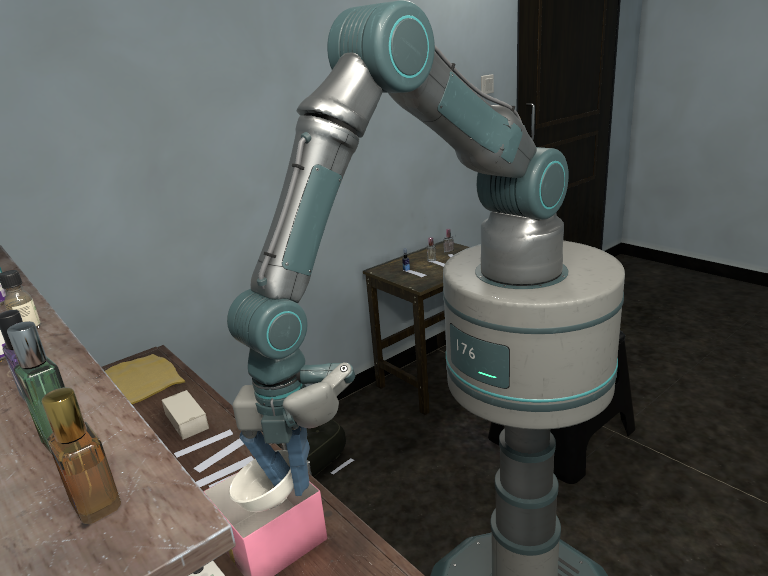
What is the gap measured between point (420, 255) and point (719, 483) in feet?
4.82

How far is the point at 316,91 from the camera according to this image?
0.69 m

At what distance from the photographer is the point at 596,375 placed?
41.54 inches

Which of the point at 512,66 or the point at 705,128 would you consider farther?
the point at 705,128

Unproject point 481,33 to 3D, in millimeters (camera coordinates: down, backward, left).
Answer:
(-1192, -2714, -457)

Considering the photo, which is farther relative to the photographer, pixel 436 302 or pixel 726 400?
pixel 436 302

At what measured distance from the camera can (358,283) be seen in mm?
2619

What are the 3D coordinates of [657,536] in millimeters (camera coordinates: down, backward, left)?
(799, -1864, -880)

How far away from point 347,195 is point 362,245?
0.24 metres

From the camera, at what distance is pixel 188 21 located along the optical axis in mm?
1865

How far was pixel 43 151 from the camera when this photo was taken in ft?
5.57

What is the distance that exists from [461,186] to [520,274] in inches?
75.97

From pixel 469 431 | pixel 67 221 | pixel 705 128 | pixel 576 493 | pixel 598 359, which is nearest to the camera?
pixel 598 359

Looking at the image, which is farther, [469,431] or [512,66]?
[512,66]

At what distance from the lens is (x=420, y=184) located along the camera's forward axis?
2.71 m

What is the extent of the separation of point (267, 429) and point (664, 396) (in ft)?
7.56

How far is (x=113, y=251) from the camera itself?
189.8 cm

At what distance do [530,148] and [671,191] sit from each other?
3.23 meters

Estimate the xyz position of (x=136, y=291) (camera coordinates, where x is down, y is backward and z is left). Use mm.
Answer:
(12, -1980, 846)

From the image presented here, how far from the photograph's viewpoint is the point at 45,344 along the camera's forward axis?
2.432 ft

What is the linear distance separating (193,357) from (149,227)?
1.720 feet

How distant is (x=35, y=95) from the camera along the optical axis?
5.417 feet

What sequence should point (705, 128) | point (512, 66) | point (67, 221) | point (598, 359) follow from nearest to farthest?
1. point (598, 359)
2. point (67, 221)
3. point (512, 66)
4. point (705, 128)
